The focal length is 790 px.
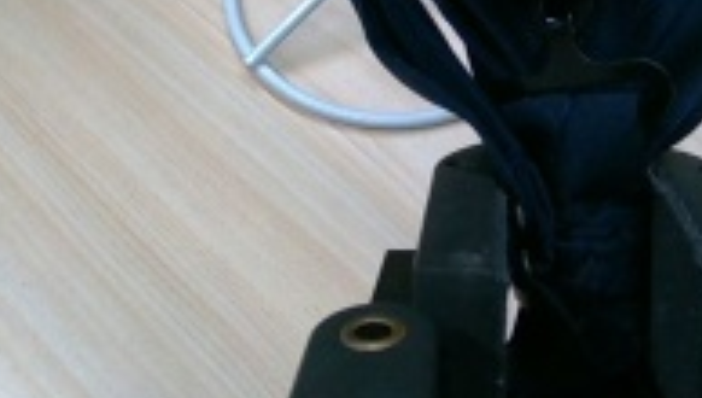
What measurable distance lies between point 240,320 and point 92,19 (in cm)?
13.9

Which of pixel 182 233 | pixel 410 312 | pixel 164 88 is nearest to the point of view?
pixel 410 312

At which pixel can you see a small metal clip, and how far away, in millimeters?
(566, 59), 91 millimeters

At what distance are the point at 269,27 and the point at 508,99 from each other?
231 millimetres

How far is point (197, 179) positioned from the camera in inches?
11.34

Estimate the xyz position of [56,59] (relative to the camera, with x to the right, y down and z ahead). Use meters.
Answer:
(-0.108, -0.053, 0.319)

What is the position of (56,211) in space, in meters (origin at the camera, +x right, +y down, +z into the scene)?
(-0.097, 0.004, 0.291)

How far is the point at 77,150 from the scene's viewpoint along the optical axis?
301mm

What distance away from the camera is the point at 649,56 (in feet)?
0.307

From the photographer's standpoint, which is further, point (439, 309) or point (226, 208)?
point (226, 208)

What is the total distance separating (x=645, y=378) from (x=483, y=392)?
1.08 inches

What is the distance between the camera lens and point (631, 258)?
9.1 centimetres

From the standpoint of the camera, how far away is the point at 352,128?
0.288 m

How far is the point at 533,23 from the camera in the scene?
9.2 cm

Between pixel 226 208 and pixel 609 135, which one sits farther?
pixel 226 208

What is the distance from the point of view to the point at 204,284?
0.272m

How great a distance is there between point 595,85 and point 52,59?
27.1 centimetres

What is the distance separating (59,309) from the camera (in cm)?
27.6
